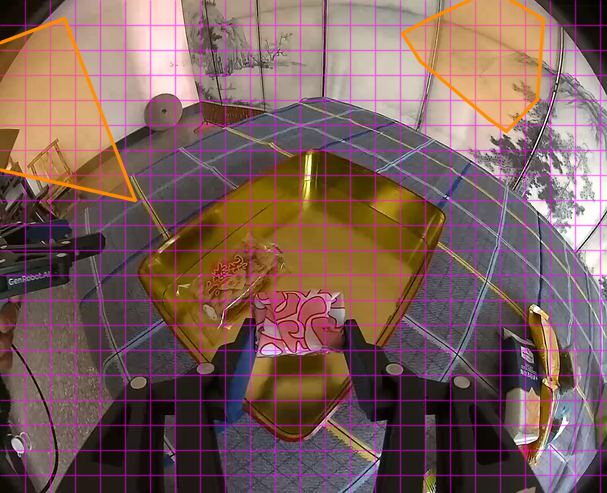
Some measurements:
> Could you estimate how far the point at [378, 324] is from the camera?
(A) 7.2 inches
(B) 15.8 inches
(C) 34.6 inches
A
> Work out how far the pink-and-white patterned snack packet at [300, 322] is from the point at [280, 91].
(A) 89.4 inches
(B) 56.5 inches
B
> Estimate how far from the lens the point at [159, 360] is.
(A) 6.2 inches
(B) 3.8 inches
A
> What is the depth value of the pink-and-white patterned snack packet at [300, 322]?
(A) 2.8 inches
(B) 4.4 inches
B
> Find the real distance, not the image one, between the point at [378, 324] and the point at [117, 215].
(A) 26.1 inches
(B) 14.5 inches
B
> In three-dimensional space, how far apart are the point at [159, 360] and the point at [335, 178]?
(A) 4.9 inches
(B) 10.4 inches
B
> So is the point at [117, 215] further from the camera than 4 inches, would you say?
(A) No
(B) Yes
B
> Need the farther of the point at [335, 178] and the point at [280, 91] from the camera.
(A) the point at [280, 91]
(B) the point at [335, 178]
A
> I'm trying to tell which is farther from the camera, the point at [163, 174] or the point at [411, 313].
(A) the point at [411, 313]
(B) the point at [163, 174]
B
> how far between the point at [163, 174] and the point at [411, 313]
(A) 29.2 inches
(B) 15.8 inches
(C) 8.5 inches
B
